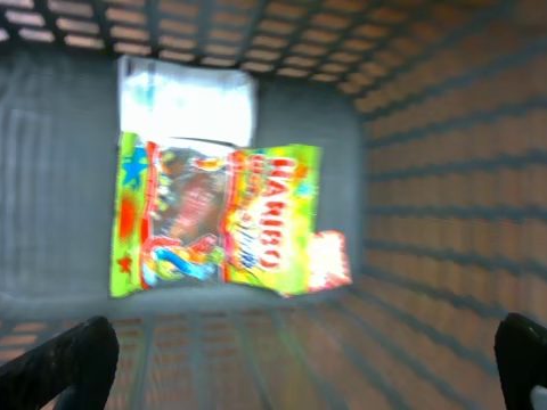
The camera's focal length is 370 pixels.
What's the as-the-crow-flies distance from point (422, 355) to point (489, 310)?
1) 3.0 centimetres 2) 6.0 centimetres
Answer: 2
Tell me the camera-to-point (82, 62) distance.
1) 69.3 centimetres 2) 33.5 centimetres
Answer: 2
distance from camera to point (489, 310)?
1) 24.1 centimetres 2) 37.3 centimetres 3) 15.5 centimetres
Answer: 1
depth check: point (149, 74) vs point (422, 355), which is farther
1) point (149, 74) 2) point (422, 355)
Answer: 1
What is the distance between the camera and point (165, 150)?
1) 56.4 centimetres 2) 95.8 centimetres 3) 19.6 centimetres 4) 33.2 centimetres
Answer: 4
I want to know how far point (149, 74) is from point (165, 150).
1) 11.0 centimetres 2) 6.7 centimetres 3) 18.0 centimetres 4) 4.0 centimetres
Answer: 2
